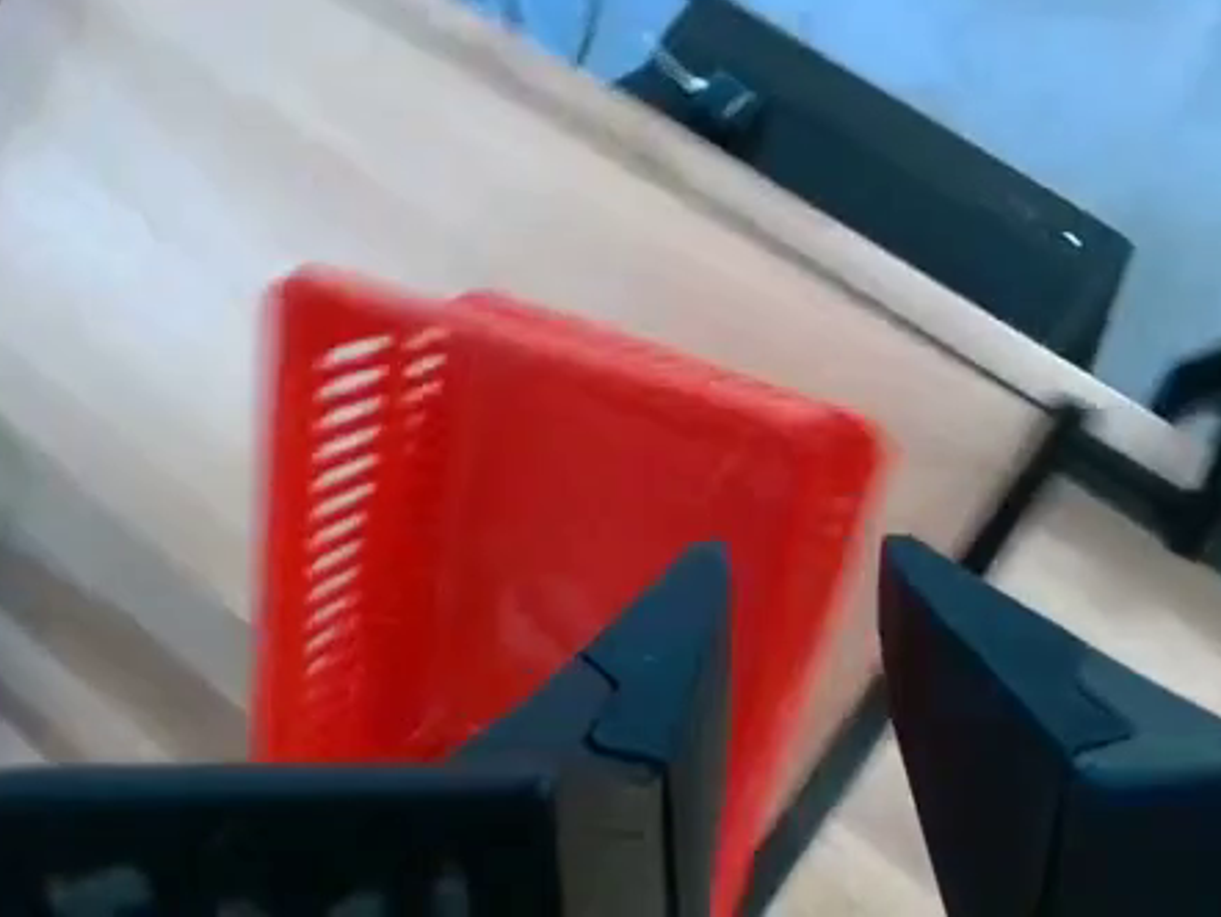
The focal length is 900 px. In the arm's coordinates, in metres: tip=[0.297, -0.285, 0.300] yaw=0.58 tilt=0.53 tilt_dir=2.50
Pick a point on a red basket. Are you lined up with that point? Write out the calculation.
Red basket: pixel (517, 451)
Spot straight below the gripper: (863, 557)
Gap right in the image ≈ -0.096 m
Gap up in the image ≈ 0.031 m
Image right, in the arm's axes = (cos(yaw), sin(yaw)) = (cos(0.58), sin(0.58)) = (0.836, 0.548)
Image up, in the arm's axes = (-sin(yaw), cos(yaw)) = (-0.548, 0.836)
Move = gap right × image right + gap up × image up = -0.096 × (0.836, 0.548) + 0.031 × (-0.548, 0.836) = (-0.097, -0.027) m
Goal = tip + move = (0.297, -0.285) + (-0.097, -0.027) = (0.200, -0.312) m
Length of the move = √((-0.097)² + (-0.027)²) = 0.101 m
Lined up (within 0.02 m)? 0.101 ≥ 0.02, so no
